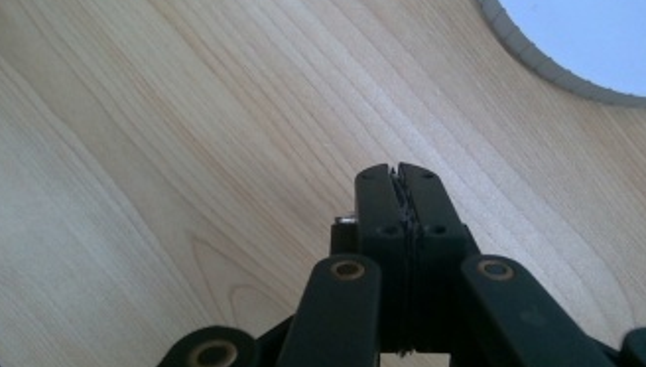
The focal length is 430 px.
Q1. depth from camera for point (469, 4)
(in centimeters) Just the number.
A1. 19.8

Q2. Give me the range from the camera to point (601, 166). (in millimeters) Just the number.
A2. 191

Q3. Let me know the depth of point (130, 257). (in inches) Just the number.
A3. 7.9

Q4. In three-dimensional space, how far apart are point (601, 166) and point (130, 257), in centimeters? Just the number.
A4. 22.2

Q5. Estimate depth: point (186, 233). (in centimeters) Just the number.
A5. 20.0

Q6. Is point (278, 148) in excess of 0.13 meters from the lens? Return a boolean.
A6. true

